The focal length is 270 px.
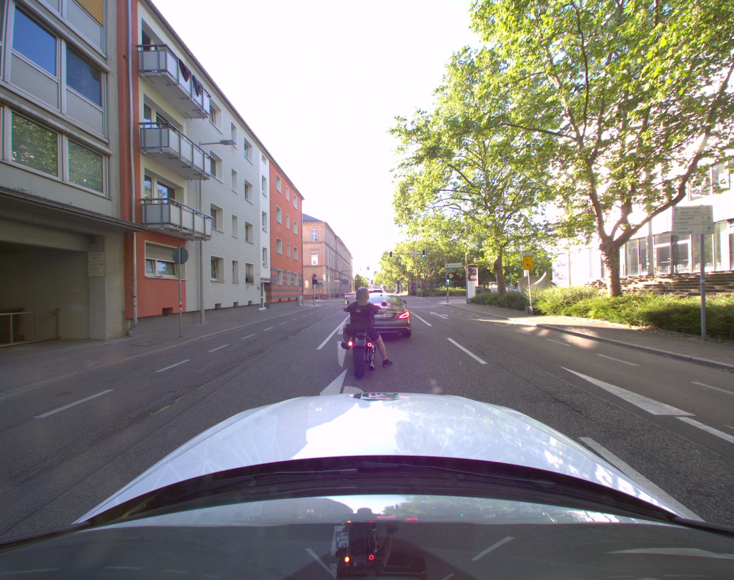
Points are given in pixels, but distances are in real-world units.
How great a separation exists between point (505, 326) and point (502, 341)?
3.83 metres

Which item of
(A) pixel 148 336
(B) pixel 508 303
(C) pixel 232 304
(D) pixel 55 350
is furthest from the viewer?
(B) pixel 508 303

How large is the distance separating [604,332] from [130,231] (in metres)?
16.0

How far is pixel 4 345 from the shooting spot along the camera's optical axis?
769cm

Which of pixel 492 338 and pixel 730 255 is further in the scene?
pixel 730 255

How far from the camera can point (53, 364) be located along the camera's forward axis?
247 inches

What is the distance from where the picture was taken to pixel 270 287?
22350 mm

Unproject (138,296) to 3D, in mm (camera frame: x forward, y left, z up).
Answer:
(9854, 8394, -300)

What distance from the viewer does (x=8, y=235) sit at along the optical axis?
6960 mm

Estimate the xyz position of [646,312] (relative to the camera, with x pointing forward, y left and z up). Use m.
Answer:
(8.92, -8.91, -0.78)

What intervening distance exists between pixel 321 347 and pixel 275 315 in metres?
11.3

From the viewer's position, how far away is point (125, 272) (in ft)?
31.2

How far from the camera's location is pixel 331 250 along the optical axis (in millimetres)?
55845

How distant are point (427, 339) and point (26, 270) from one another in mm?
13290

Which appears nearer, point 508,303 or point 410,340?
point 410,340

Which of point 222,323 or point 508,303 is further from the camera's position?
point 508,303

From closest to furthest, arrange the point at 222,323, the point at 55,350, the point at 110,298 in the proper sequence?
the point at 55,350, the point at 110,298, the point at 222,323

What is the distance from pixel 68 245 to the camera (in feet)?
27.3

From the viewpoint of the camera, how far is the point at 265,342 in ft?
28.8

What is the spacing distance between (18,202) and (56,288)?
4.31m

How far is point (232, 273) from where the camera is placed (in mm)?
16706

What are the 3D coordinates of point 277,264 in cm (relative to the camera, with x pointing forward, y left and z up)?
(2360, 817, 205)

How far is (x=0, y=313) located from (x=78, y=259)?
2.47 metres
